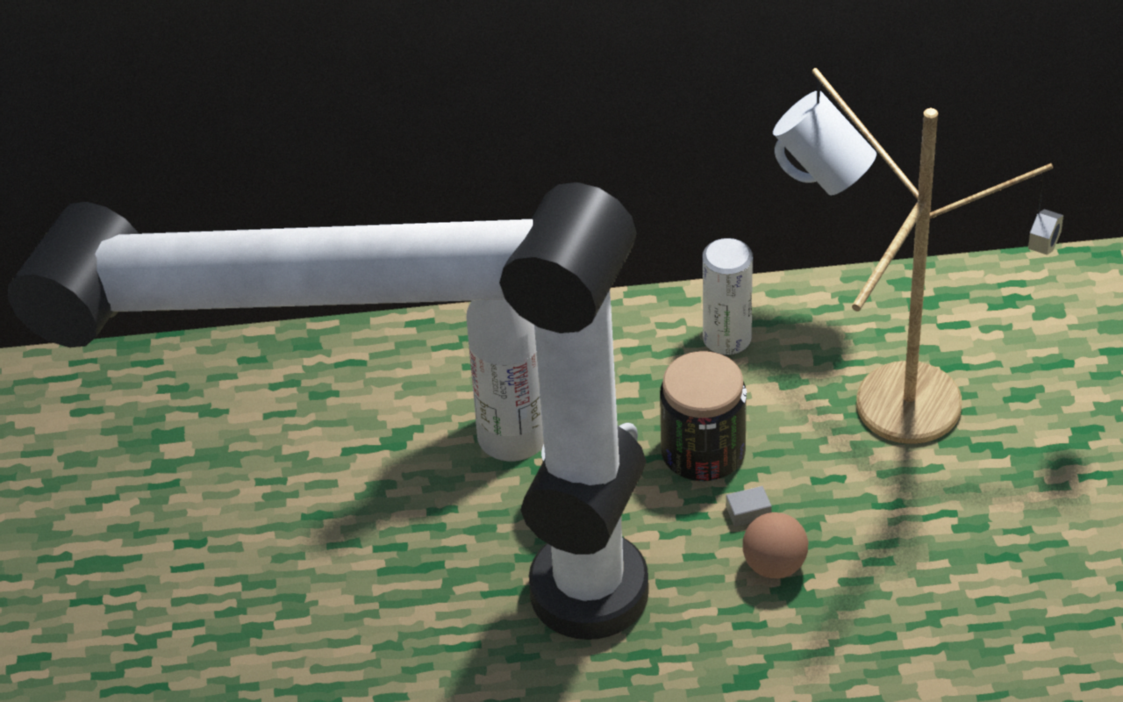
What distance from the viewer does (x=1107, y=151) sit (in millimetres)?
3587

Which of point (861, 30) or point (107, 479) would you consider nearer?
point (107, 479)

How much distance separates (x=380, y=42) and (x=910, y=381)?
30.55 inches

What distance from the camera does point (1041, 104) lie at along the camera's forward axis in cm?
351.8

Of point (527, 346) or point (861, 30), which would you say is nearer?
point (527, 346)

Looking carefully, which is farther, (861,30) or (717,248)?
(861,30)

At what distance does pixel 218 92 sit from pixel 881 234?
879 millimetres

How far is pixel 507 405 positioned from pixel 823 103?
1.479 feet

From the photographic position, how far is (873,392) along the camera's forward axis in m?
3.04

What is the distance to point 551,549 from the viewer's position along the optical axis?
2886mm

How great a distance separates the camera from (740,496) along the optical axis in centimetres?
294.3

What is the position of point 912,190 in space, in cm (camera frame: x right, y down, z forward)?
(34.9, -15.9, 282.9)

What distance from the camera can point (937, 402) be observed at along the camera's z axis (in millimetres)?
3029

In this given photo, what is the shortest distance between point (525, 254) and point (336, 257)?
0.18 meters

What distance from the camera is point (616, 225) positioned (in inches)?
99.34

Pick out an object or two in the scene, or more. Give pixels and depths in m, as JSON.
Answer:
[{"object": "bottle", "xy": [504, 381], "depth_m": 2.923}, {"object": "block", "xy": [747, 505], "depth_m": 2.934}]

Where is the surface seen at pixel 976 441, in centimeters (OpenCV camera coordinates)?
(43.9, 9.6, 300.8)

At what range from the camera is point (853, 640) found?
2837 mm
